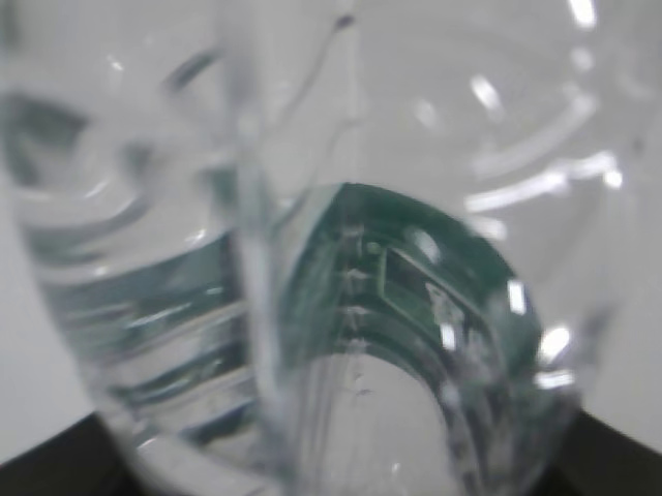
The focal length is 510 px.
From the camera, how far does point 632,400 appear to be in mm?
267

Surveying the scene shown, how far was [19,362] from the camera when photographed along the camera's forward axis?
1.090ft

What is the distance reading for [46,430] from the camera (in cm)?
34.8

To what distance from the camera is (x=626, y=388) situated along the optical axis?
10.56 inches

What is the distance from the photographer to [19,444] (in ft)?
1.085

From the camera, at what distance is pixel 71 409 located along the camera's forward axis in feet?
1.196
